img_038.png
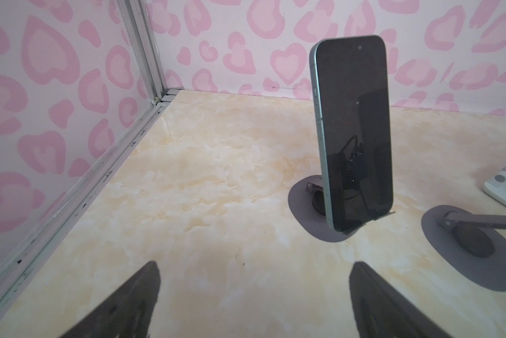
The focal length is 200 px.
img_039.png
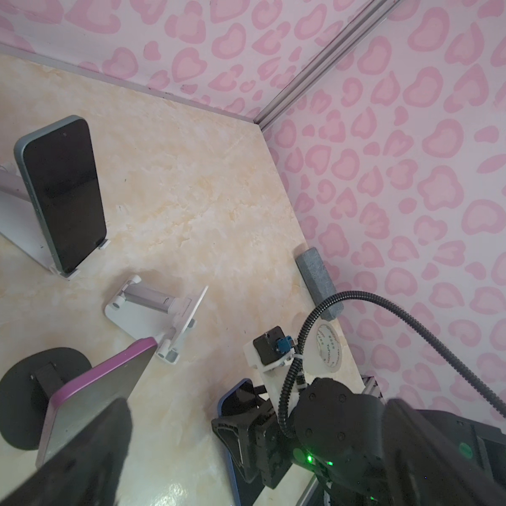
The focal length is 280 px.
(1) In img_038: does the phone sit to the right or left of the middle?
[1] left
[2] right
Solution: 2
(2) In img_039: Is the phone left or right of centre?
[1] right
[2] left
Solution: 2
